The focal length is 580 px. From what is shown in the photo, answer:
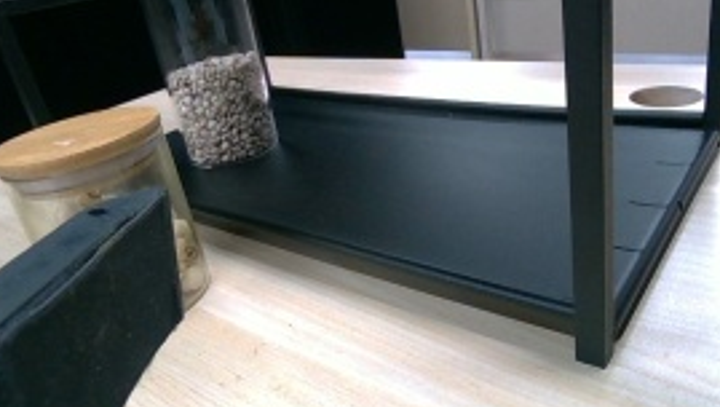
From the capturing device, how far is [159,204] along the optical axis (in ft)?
0.293

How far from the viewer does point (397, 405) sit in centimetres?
23.4

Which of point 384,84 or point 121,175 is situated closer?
point 121,175

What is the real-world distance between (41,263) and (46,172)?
210 mm

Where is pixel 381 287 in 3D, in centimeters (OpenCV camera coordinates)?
(1.2, 4.4, 31.1)

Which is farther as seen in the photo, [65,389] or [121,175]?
[121,175]

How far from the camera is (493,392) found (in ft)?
0.756

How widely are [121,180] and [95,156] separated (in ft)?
0.057

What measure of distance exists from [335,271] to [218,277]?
70mm

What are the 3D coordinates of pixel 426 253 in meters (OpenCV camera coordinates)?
(0.035, 0.025, 0.304)

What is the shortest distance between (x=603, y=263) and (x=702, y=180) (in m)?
0.190

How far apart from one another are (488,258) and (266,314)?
0.382ft

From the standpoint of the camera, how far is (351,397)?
0.242m

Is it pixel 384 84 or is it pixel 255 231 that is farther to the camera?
pixel 384 84

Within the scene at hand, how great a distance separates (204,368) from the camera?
10.82 inches

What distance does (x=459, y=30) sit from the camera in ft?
6.775

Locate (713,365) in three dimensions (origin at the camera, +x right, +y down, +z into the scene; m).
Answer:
(0.137, 0.063, 0.220)

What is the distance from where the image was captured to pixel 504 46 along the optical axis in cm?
197.0

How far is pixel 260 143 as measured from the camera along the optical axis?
47.0 centimetres

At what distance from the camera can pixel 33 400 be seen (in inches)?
2.54

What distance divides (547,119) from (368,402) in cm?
29.3

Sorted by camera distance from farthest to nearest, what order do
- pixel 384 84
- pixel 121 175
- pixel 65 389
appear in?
1. pixel 384 84
2. pixel 121 175
3. pixel 65 389

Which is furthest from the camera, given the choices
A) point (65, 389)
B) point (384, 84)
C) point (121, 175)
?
point (384, 84)
